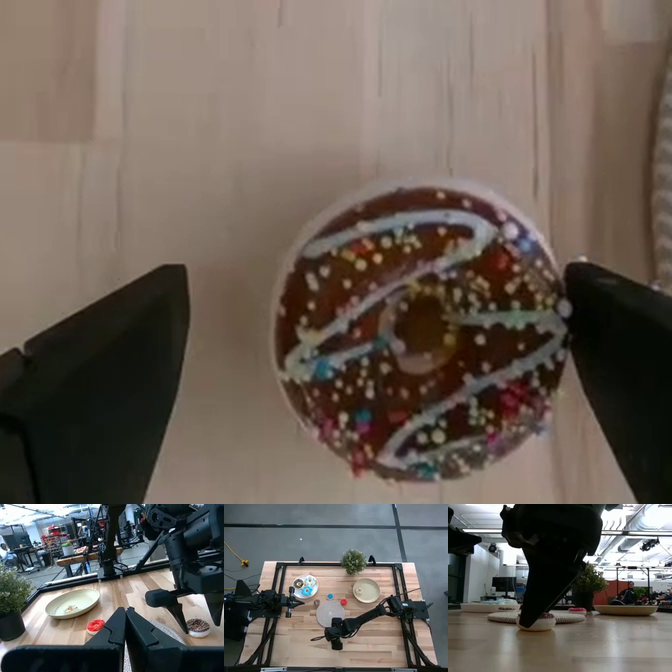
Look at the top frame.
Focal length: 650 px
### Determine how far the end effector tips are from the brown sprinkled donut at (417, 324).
Close to 0.011 m.

